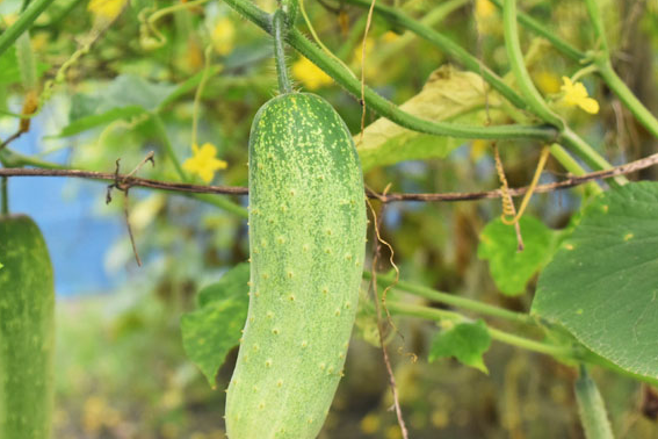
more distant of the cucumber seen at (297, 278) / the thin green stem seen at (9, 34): The thin green stem.
